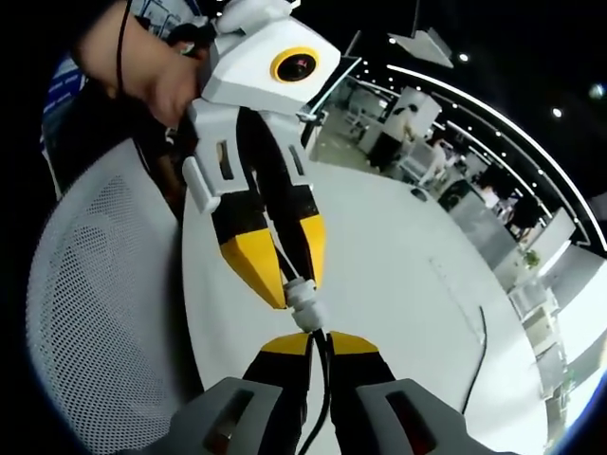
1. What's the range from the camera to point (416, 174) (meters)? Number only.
2.471
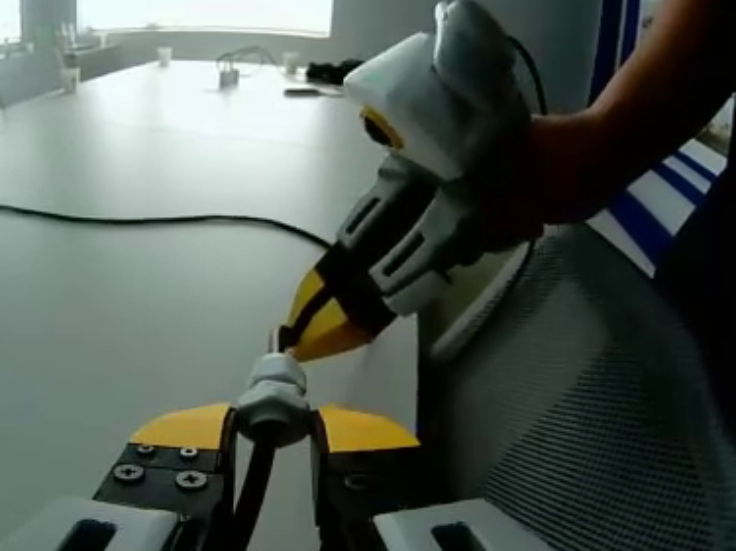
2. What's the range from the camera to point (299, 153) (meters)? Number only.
0.736
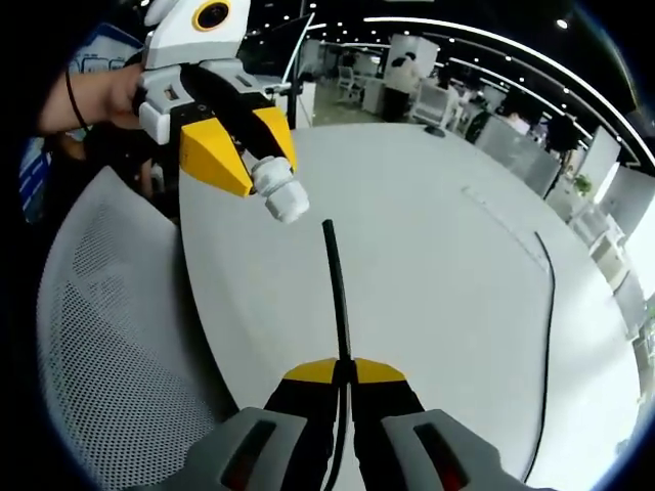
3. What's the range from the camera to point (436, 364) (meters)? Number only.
0.196
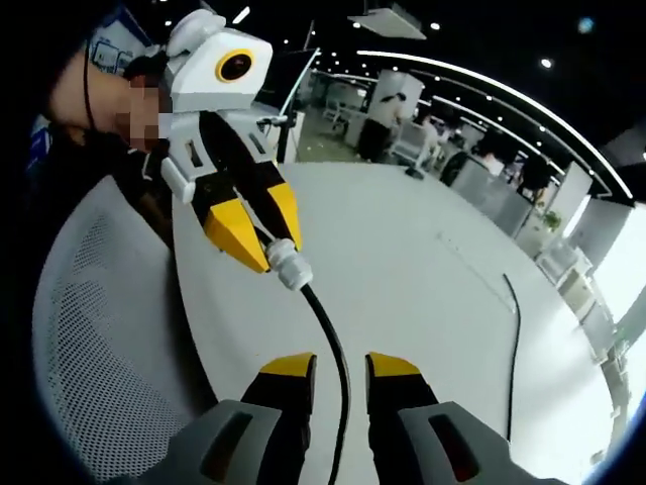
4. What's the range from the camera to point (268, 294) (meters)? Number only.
0.278
